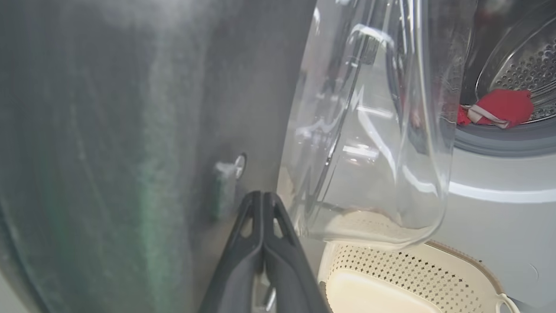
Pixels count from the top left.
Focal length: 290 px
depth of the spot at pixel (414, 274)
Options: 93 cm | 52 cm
52 cm
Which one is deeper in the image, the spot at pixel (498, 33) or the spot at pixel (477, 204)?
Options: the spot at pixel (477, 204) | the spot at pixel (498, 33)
the spot at pixel (498, 33)
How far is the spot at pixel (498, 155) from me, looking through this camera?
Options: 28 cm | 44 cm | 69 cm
44 cm
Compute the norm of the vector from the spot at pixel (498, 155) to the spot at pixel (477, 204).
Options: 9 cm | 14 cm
9 cm
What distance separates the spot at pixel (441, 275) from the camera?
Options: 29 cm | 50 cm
50 cm
